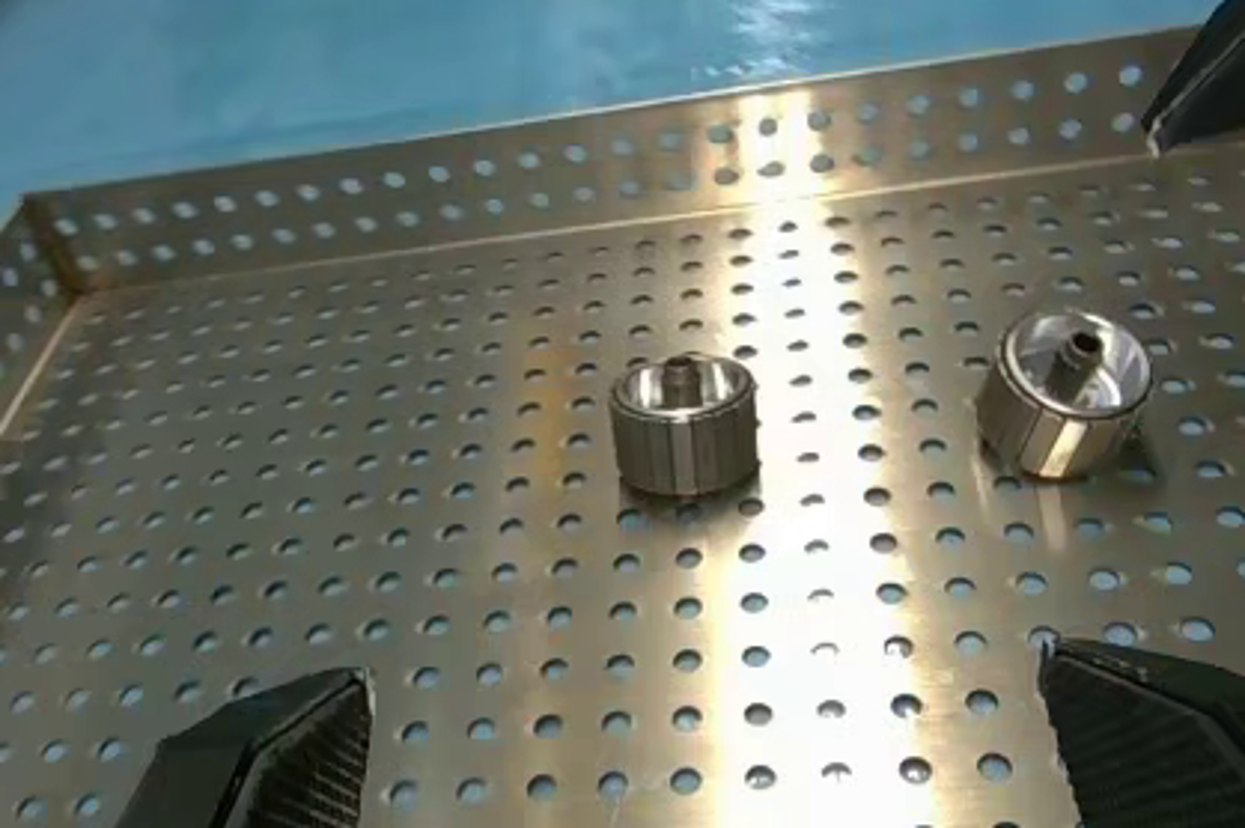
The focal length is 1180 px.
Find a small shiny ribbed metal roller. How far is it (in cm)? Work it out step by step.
Pixel: (686, 406)
Endpoints: (681, 355), (687, 495)
Apparent size = √((687 − 681)² + (495 − 355)²) = 140 px
Physical size ≈ 3.6 cm
Depth = focal length × physical size ÷ apparent size = 1180 × 3.6 ÷ 140 = 30.3 cm
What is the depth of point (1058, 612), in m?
0.25
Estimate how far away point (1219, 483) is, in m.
0.27
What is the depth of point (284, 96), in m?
0.51
